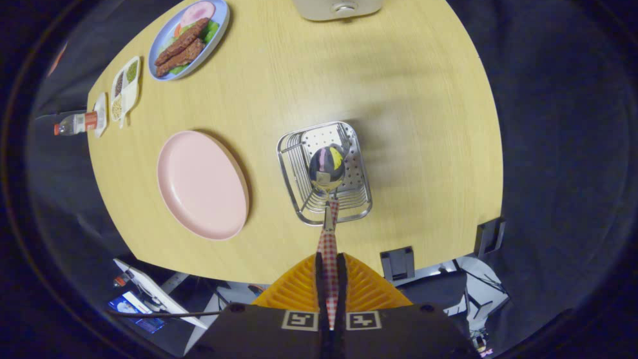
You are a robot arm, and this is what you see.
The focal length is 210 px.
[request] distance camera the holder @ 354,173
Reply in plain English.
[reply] It's about 280 mm away.
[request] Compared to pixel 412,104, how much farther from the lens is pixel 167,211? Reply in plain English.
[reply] 115 mm, approximately.
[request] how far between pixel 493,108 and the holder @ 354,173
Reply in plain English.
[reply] I'd say 272 mm.
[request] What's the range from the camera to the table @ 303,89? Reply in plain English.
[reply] 264 mm.
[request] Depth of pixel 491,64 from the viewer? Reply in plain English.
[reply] About 371 mm.
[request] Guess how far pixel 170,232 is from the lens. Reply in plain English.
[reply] Approximately 391 mm.
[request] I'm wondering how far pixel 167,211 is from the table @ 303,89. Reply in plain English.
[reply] Roughly 405 mm.
